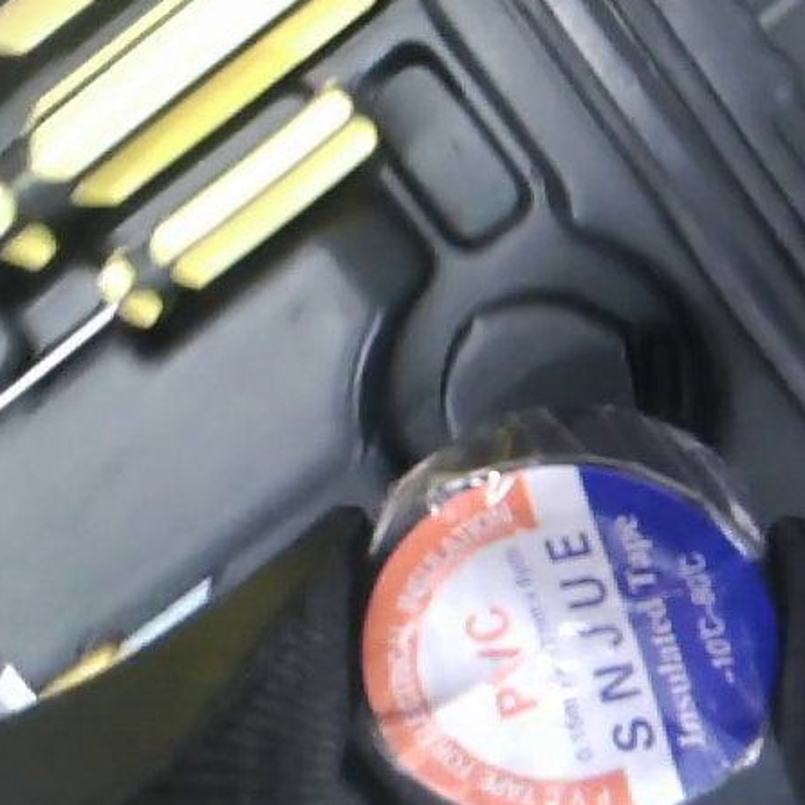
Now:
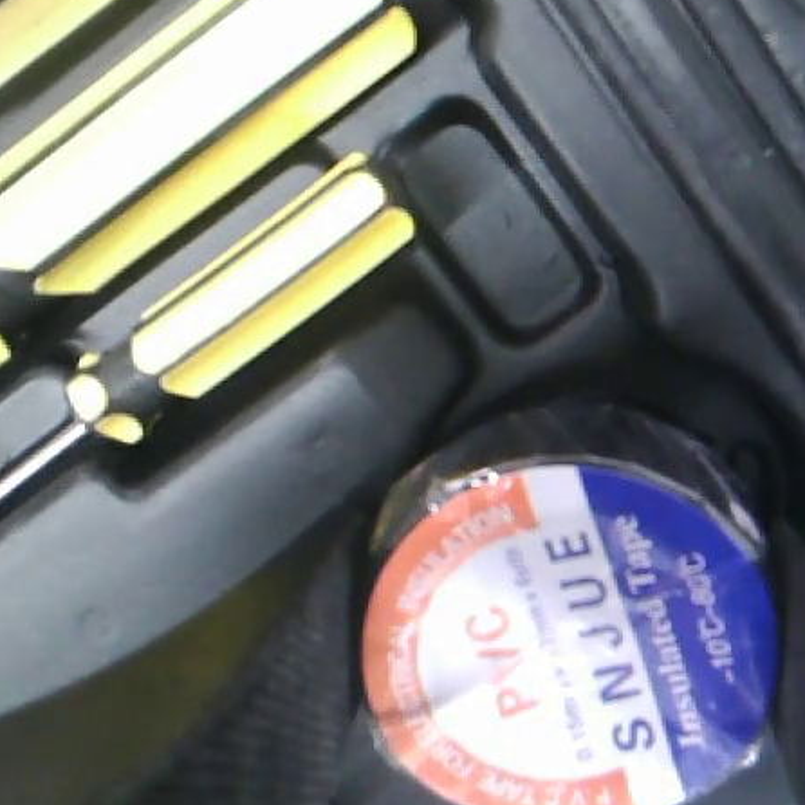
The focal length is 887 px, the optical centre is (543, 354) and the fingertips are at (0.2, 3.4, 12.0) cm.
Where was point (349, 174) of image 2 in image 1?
[324, 95]
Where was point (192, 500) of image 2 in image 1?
[199, 368]
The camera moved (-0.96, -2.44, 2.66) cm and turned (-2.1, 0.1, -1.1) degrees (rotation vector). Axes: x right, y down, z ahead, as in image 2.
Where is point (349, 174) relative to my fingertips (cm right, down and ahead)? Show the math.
Match in image 1: (324, 95)
Lens distortion: small
Corrected for the turn = (324, 95) rotated by (2.1, -0.1, 1.1) degrees = (325, 55)
Shift in y = 55 - 174 = -119 px
Pixels from centre = 55 - 354 = -299 px
Depth = (focal length * move down - pixels from centre * move ahead) / shift = (887 * (-2.44) - (-299) * 2.66) / (-119) = (-2164.28 - (-795.34)) / (-119) = -1368.94 / (-119) = 11.5 cm
Right of the camera = (x - centre x) * depth / focal length = (349 - 543) * 11.5 / 887 = -2.5 cm
Down from the camera = (y - centre y) * depth / focal length = (174 - 354) * 11.5 / 887 = -2.3 cm
Offset = (right, down, depth) - fingertips = (-2.5, -2.3, 11.5) - (0.2, 3.4, 12.0) = (-2.7, -5.7, -0.5) cm
Would the fingertips close on that exact spot? no
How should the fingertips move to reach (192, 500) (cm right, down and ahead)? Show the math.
Match in image 1: (199, 368)
Lens distortion: small
Corrected for the turn = (199, 368) rotated by (2.1, -0.1, 1.1) degrees = (197, 329)
Shift in y = 329 - 500 = -171 px
Pixels from centre = 329 - 354 = -25 px
Depth = (focal length * move down - pixels from centre * move ahead) / shift = (887 * (-2.44) - (-25) * 2.66) / (-171) = (-2164.28 - (-66.5)) / (-171) = -2097.78 / (-171) = 12.3 cm
Right of the camera = (x - centre x) * depth / focal length = (192 - 543) * 12.3 / 887 = -4.9 cm
Down from the camera = (y - centre y) * depth / focal length = (500 - 354) * 12.3 / 887 = 2.0 cm
Offset = (right, down, depth) - fingertips = (-4.9, 2.0, 12.3) - (0.2, 3.4, 12.0) = (-5.1, -1.4, 0.3) cm
Would the fingertips close on that exact spot? maybe
